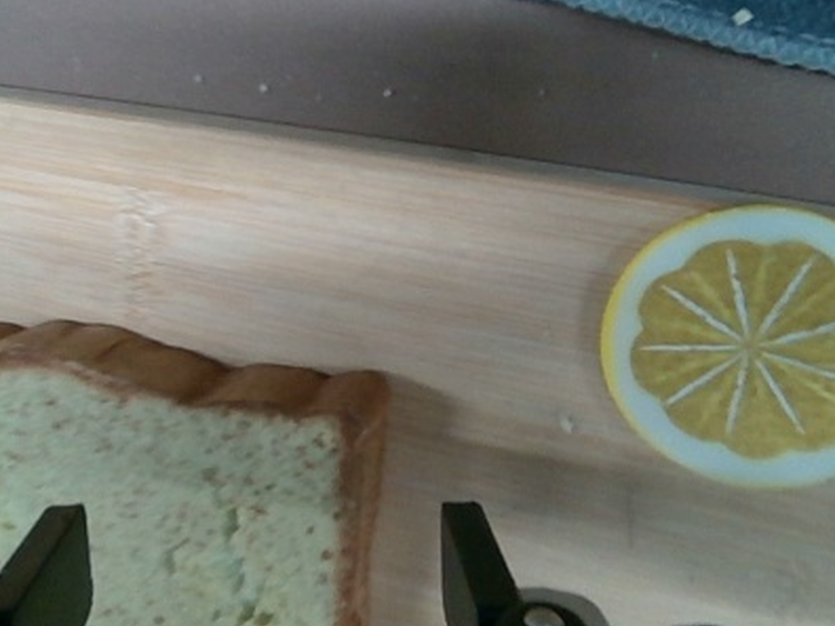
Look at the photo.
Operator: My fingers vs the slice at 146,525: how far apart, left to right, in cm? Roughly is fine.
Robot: left by 3
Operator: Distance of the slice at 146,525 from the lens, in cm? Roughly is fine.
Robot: 21
